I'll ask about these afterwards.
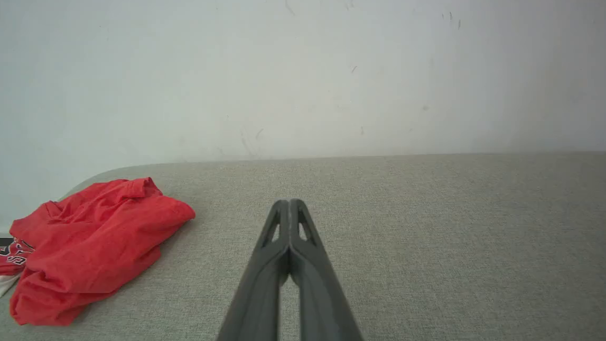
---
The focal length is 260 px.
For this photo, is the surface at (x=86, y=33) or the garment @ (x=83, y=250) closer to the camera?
The garment @ (x=83, y=250)
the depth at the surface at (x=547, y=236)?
0.275 metres
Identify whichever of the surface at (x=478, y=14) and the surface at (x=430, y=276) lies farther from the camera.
The surface at (x=478, y=14)
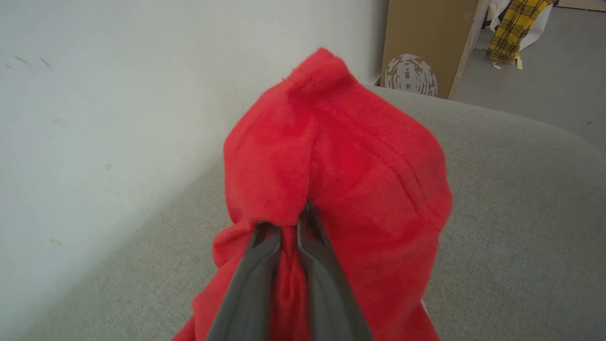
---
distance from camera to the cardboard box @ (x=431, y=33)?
0.808 metres
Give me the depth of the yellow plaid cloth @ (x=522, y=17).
0.958 metres
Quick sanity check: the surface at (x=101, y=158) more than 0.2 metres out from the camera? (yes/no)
Yes
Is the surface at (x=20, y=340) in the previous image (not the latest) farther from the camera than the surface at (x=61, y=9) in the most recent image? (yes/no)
No
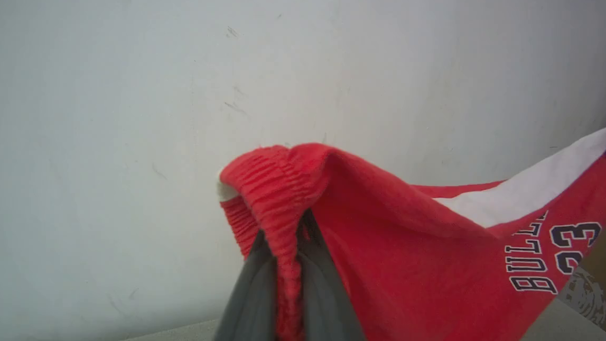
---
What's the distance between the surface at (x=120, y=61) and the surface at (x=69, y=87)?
0.071 metres
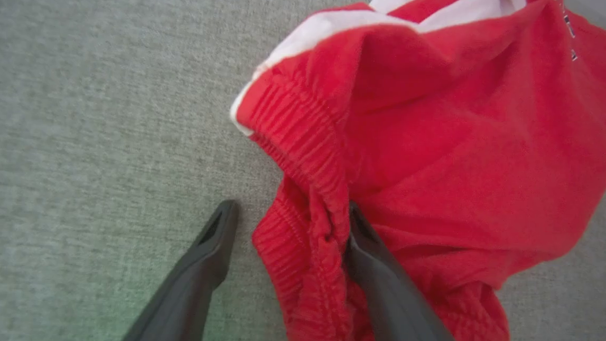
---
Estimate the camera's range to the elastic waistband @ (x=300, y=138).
0.072 metres
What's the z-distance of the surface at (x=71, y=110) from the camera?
0.089 metres
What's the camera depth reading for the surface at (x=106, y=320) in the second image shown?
0.254 metres
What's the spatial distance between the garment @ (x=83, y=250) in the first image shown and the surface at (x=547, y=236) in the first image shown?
0.463 metres
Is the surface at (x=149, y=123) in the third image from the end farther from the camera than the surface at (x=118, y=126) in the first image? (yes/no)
No
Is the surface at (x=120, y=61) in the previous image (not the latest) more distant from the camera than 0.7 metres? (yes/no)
No
